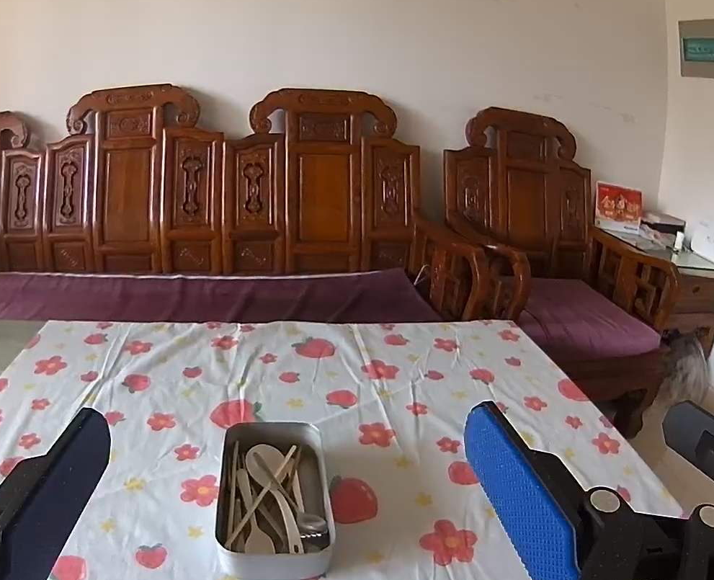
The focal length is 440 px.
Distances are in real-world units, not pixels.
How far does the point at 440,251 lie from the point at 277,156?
2.141ft

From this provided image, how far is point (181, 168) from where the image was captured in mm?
1427

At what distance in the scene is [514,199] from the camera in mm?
1655

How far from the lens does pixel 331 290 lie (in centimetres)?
140.1

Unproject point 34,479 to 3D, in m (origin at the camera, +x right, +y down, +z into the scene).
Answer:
(-0.064, 0.040, 0.067)

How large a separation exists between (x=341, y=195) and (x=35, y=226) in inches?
46.21

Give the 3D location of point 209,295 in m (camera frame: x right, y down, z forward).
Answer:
(-0.448, 0.018, 1.297)

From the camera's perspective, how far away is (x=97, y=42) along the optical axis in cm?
125.9

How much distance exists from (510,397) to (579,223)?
1.27 metres

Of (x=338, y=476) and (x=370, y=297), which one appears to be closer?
(x=338, y=476)

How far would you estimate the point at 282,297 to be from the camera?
132.4 centimetres

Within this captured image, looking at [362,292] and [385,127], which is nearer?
[362,292]

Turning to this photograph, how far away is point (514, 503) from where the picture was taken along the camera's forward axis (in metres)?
0.09

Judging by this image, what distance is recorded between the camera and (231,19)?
1337mm

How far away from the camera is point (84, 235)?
1.39 metres

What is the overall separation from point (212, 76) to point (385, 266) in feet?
3.08

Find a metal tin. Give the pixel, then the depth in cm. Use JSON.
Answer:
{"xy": [273, 559], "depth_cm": 36.6}
